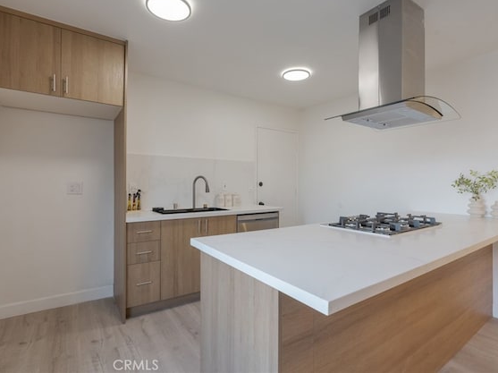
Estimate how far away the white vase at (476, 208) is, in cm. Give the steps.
Endpoints: (476, 197), (476, 217)
Physical span ≈ 17.5 cm
Span in pixels = 217 - 197 = 20 px
Focal length ≈ 260 px
Depth = focal length · physical span / span in pixels = 260 · 17.5 / 20 = 227.5 cm
